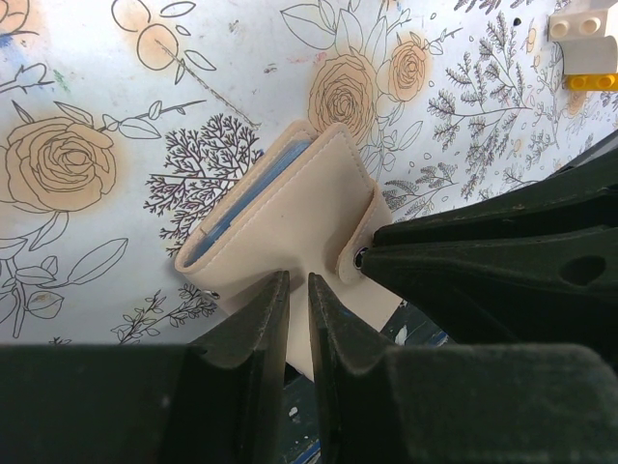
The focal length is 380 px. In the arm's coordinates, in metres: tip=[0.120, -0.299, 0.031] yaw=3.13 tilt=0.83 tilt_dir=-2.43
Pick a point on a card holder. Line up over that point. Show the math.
Card holder: pixel (307, 208)
Where the gripper would land: (293, 279)
Offset right in the picture ≈ 0.006 m
Offset up in the picture ≈ 0.028 m
Picture right, in the arm's axes = (cos(yaw), sin(yaw)) = (cos(3.13), sin(3.13)) = (-1.000, 0.012)
Picture up, in the arm's axes = (-sin(yaw), cos(yaw)) = (-0.012, -1.000)
Move = offset right × picture right + offset up × picture up = 0.006 × (-1.000, 0.012) + 0.028 × (-0.012, -1.000) = (-0.006, -0.028) m
Target = tip + move = (0.120, -0.299) + (-0.006, -0.028) = (0.114, -0.327) m
Length of the move = √((-0.006)² + (-0.028)²) = 0.029 m
Already lined up (within 0.02 m)? 0.029 ≥ 0.02, so no
